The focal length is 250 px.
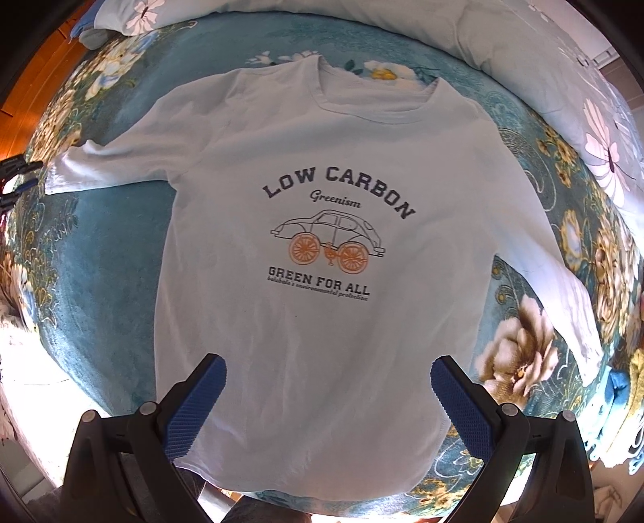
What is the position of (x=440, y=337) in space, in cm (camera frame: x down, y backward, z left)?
(5.1, -20.5, -10.4)

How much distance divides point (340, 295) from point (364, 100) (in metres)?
0.201

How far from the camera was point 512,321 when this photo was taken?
218 mm

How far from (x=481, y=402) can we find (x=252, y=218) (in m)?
0.205

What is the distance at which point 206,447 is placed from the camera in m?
0.201

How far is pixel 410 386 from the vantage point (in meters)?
0.204

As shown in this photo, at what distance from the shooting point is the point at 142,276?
0.670 feet

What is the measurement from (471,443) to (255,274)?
0.190 m

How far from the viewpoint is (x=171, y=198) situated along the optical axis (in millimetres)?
203

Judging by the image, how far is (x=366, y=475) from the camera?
0.204 metres

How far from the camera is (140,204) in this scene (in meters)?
0.203

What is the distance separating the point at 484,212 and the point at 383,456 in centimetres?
27.2

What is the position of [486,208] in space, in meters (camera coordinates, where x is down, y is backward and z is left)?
(-0.076, -0.211, -0.167)

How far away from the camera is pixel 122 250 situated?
20.3 centimetres
